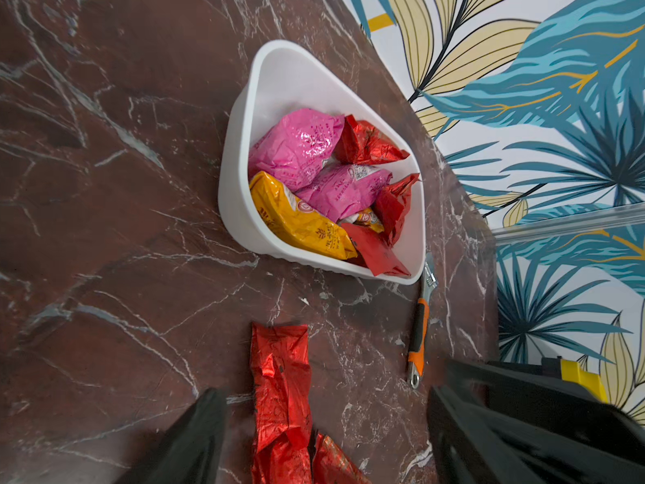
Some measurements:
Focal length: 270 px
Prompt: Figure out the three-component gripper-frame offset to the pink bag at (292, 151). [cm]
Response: Looks like 2.6 centimetres to the left, 5.1 centimetres up and 16.1 centimetres forward.

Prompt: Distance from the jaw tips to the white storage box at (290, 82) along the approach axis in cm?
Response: 21.4 centimetres along the approach axis.

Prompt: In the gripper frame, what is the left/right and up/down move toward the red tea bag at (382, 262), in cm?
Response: To line the gripper up with the red tea bag at (382, 262) in its own frame, it should move 4.8 centimetres to the right and 3.1 centimetres down.

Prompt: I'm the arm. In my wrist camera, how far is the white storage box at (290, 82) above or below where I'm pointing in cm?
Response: Just 9.8 centimetres up.

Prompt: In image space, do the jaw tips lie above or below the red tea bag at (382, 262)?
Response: In the image, the jaw tips are below the red tea bag at (382, 262).

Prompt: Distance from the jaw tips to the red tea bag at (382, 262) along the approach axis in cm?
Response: Around 14.0 centimetres forward.

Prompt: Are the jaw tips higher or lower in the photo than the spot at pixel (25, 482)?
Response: The jaw tips are higher in the photo.

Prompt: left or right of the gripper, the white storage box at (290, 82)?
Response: Left, I think.

